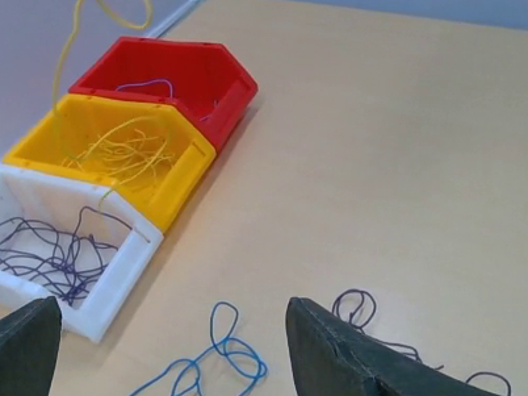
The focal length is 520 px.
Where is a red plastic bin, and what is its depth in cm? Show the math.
Position in the image: (212, 92)
Edge pixels: (107, 52), (245, 108)
Apparent size = √((245 - 107)² + (108 - 52)²) = 149 px
Physical size ≈ 18.1 cm
Distance = focal length · physical size / apparent size = 520 · 18.1 / 149 = 63.2 cm
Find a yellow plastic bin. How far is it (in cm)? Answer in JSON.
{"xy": [63, 145], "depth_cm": 57.7}
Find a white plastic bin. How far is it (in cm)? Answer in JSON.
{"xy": [11, 191], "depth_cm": 52.1}
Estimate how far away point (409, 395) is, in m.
0.076
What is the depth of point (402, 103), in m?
0.588
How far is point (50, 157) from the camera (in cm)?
56.2
